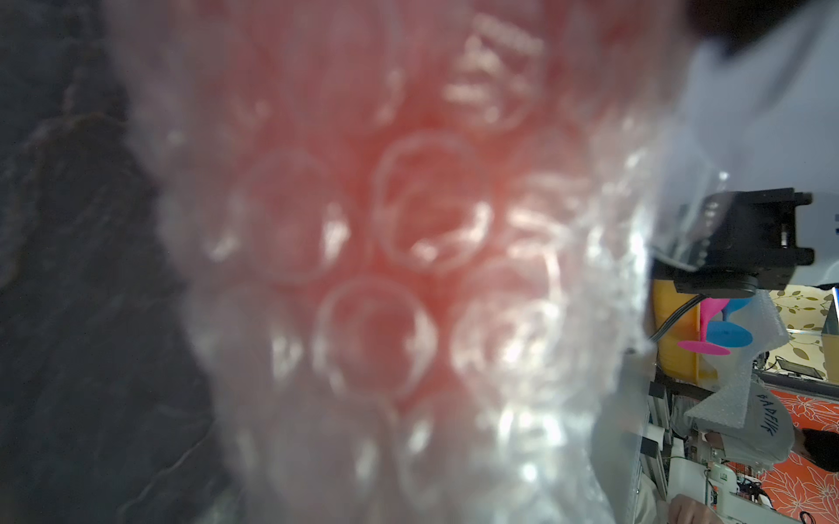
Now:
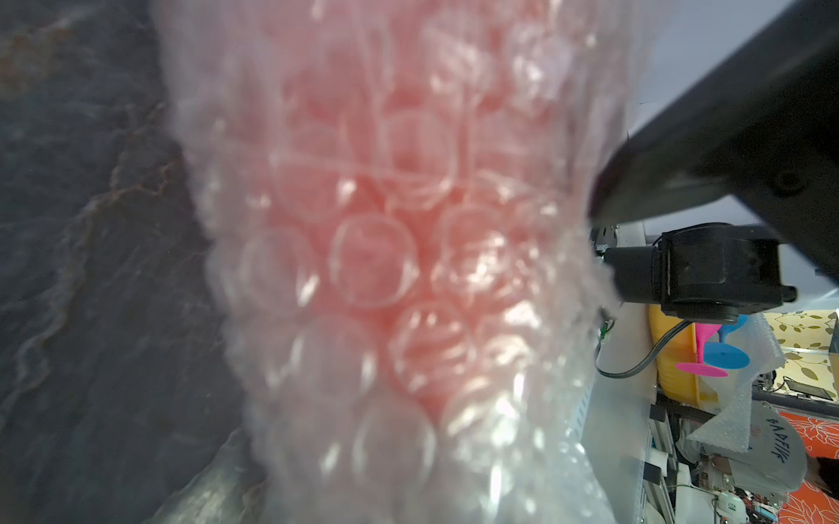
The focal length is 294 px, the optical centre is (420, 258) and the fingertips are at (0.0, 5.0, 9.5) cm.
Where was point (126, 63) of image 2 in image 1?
out of view
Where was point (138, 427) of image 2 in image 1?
[116, 399]
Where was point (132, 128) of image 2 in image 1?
[88, 39]
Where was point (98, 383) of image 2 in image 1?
[63, 347]
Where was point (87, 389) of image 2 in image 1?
[49, 354]
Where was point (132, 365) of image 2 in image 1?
[105, 328]
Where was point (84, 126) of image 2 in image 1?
[26, 30]
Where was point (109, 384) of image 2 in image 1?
[77, 349]
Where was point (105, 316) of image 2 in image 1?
[68, 269]
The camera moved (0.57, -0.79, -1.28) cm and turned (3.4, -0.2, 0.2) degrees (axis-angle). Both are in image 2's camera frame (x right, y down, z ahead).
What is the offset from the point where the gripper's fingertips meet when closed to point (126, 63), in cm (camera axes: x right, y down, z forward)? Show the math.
In image 1: out of view, so can't triangulate
Depth by eye: about 8.1 cm
Right of the camera: about -8.2 cm
Down from the camera: about -5.0 cm
Offset = (right, down, depth) - fingertips = (-8.2, -5.0, 8.1) - (0.0, 5.0, 9.5) = (-8.2, -10.0, -1.4) cm
Between the fingers? no
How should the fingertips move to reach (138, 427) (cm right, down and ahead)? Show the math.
In image 1: (116, 399)
Lens distortion: small
With the camera's turn undone = (116, 399) rotated by (-3.4, 0.2, -0.2) degrees = (109, 422)
Disparity in x = 109 - 138 = -29 px
Pixels from centre = 109 - 420 = -311 px
Depth = (focal length * move right - pixels from centre * move ahead) / disparity = (294 * 0.57 - (-311) * (-1.28)) / (-29) = (167.58 - 398.08) / (-29) = -230.5 / (-29) = 7.9 cm
Right of the camera: about -7.6 cm
Down from the camera: about 4.3 cm
Offset = (right, down, depth) - fingertips = (-7.6, 4.3, 7.9) - (0.0, 5.0, 9.5) = (-7.6, -0.7, -1.6) cm
Between the fingers? no
